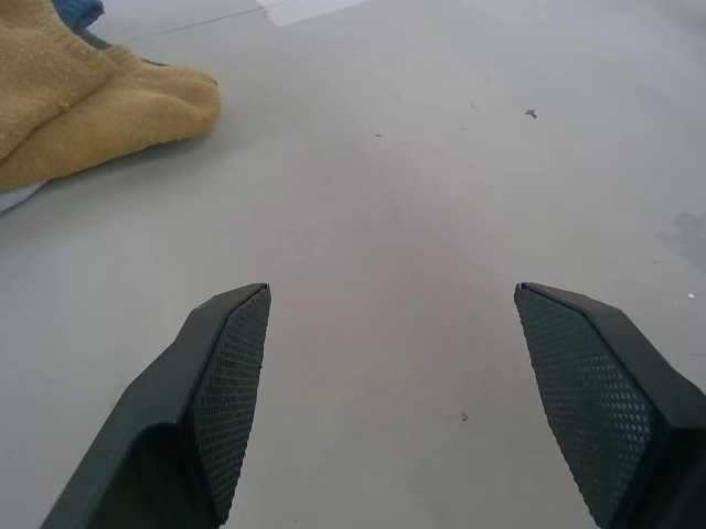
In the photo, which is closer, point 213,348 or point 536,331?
point 213,348

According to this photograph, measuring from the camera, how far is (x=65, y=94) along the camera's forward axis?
217mm

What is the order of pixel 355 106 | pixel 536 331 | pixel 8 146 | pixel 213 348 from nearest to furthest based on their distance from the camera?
pixel 213 348
pixel 536 331
pixel 8 146
pixel 355 106

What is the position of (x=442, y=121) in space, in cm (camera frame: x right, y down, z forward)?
(5.3, -8.8, 26.1)

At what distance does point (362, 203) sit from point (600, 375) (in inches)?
6.41

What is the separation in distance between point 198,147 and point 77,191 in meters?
0.063

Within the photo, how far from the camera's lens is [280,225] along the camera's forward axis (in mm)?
209

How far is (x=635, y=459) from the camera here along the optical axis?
62 millimetres

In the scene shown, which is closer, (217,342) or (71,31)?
(217,342)

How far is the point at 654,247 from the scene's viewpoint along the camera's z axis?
0.215 metres

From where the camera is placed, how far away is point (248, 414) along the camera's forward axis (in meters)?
0.084

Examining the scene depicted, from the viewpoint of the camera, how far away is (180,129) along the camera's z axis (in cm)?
23.3

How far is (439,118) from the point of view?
0.263 metres

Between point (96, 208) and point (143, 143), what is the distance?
0.145ft

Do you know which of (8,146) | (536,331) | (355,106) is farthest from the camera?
(355,106)

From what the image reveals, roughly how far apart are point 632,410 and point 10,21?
30.7cm

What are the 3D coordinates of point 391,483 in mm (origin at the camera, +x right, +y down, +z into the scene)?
(11, 66, 133)

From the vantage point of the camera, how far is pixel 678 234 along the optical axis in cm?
22.1

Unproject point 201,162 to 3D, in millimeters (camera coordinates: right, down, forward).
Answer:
(-81, -56, 229)

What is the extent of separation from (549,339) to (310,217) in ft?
0.473

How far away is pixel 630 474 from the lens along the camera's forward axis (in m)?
0.062

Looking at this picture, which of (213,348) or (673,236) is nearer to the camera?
(213,348)
